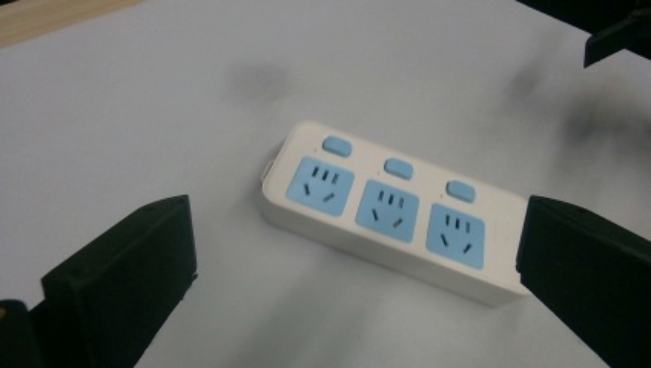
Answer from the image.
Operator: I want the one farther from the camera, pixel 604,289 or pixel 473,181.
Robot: Pixel 473,181
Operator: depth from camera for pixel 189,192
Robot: About 21.6 cm
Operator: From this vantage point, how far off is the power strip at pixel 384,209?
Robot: About 19.6 cm
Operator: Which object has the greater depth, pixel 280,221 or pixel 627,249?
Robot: Pixel 280,221
